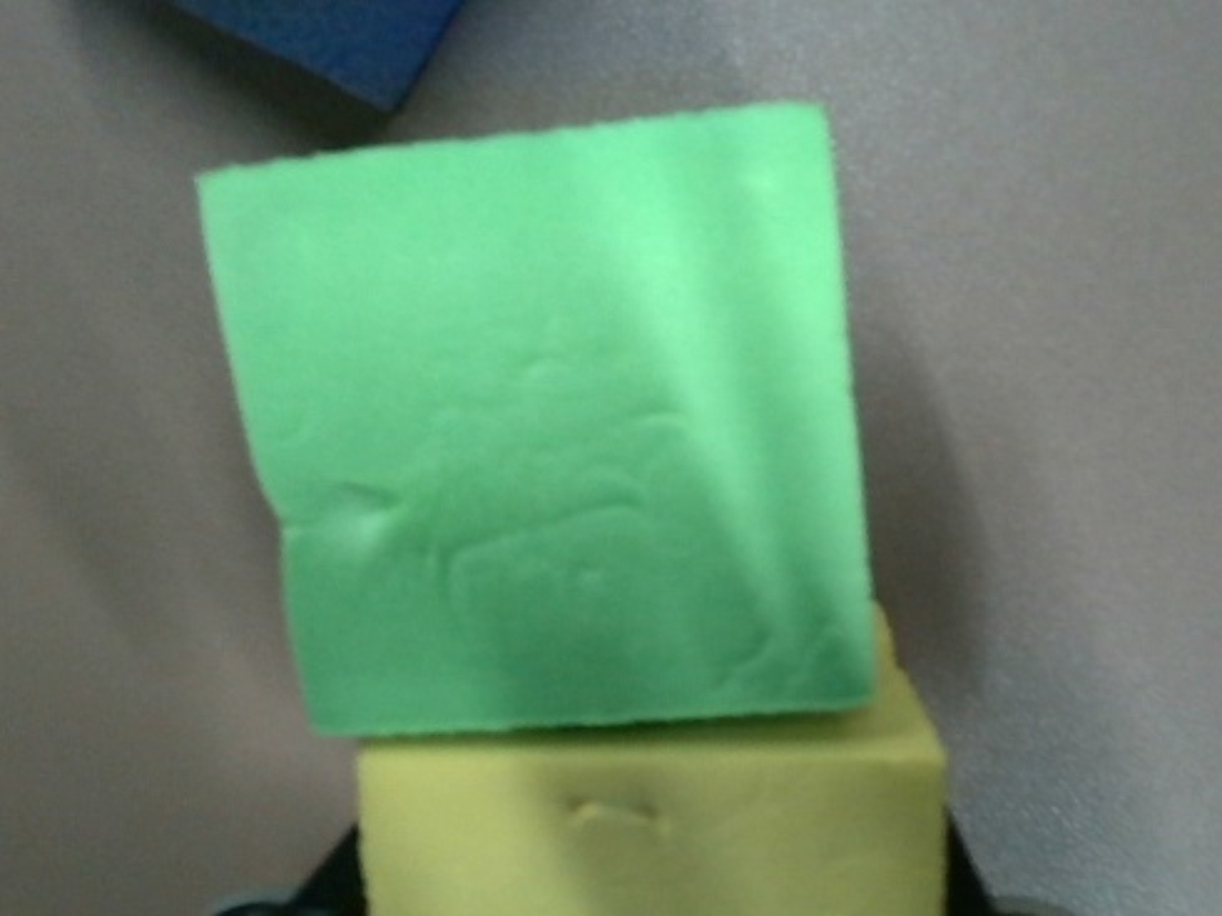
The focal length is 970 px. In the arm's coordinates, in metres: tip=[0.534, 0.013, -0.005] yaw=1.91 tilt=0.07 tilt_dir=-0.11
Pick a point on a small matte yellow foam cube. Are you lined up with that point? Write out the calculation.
Small matte yellow foam cube: at (698, 899)
Going straight down, the gripper lands at: (665, 846)
Error right in the image ≈ 0.010 m
Error up in the image ≈ 0.027 m, ignoring height (the point only appears below the landing spot because of the viewpoint)
Image right, in the arm's axes = (cos(yaw), sin(yaw)) = (cos(1.91), sin(1.91)) = (-0.333, 0.943)
Image up, in the arm's axes = (-sin(yaw), cos(yaw)) = (-0.943, -0.333)
Move = error right × image right + error up × image up = 0.010 × (-0.333, 0.943) + 0.027 × (-0.943, -0.333) = (-0.029, 0.000) m
New position = tip + move = (0.534, 0.013) + (-0.029, 0.000) = (0.505, 0.013) m
Length of the move = √((-0.029)² + 0.000²) = 0.029 m
Lined up (within 0.02 m)? 0.029 ≥ 0.02, so no
